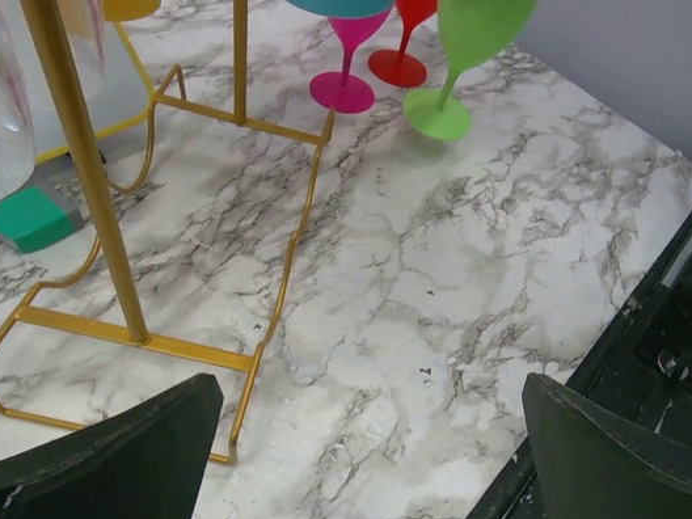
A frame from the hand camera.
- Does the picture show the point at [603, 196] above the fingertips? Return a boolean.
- True.
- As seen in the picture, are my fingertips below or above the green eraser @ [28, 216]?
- Below.
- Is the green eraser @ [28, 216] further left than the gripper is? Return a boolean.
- True
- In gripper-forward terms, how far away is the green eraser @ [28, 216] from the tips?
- 22.6 cm.
